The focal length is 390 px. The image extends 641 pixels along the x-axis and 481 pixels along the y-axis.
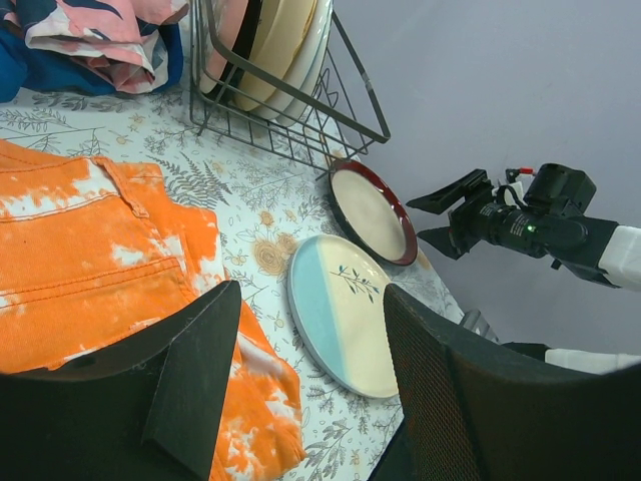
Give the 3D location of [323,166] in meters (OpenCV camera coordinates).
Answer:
(0.017, -0.123, 0.629)

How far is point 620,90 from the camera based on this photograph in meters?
0.551

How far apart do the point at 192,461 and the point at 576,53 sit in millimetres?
713

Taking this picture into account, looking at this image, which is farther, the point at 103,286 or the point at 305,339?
the point at 305,339

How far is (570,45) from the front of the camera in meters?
0.571

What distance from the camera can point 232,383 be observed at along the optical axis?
288mm

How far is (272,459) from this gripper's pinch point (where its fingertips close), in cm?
19.2

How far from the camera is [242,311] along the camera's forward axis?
34.9cm

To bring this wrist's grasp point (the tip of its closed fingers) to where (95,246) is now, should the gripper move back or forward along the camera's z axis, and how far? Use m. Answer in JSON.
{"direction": "forward", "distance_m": 0.114}

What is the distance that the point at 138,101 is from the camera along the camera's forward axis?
0.421 metres

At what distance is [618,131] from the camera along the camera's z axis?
563mm

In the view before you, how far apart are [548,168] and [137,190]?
481 mm

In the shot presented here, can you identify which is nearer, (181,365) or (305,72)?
(181,365)

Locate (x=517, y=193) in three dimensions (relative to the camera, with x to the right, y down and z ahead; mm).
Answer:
(312, -76, 594)

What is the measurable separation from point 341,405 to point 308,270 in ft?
0.495

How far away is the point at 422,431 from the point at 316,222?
17.61 inches

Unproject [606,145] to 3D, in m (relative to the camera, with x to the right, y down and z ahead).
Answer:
(0.436, -0.146, 0.575)

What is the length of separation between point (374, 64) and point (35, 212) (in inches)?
25.48

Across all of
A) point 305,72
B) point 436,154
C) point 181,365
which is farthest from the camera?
point 436,154

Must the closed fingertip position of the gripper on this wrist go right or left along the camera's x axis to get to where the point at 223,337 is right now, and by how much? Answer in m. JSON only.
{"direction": "left", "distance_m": 0.027}

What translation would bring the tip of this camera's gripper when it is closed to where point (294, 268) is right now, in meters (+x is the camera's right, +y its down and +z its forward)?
(-0.018, 0.009, 0.294)

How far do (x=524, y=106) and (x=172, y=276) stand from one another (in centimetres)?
60.2

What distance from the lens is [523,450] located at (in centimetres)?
5.4

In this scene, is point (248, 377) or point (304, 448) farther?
point (304, 448)

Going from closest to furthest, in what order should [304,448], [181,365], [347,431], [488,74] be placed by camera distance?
[181,365] < [304,448] < [347,431] < [488,74]

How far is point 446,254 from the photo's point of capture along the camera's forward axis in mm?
630

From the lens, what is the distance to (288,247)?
0.468m
